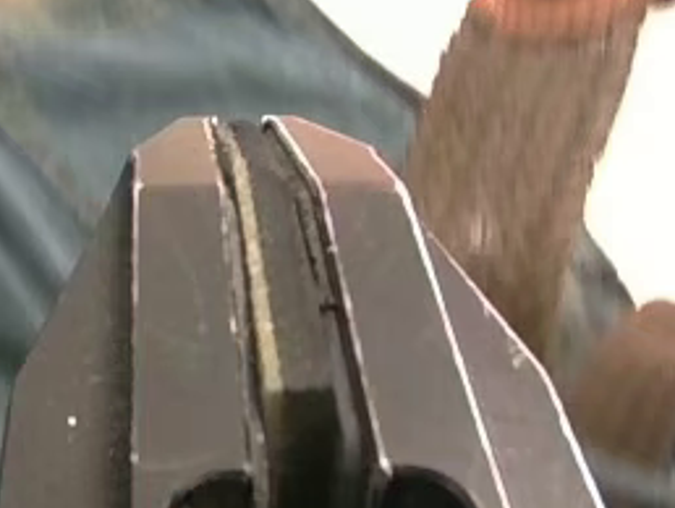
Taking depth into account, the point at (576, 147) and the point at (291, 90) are 223 millimeters apart.
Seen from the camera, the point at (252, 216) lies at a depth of 75 millimeters.
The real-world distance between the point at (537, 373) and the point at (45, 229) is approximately 230 millimeters.
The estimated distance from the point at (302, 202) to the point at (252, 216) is 4 millimeters.
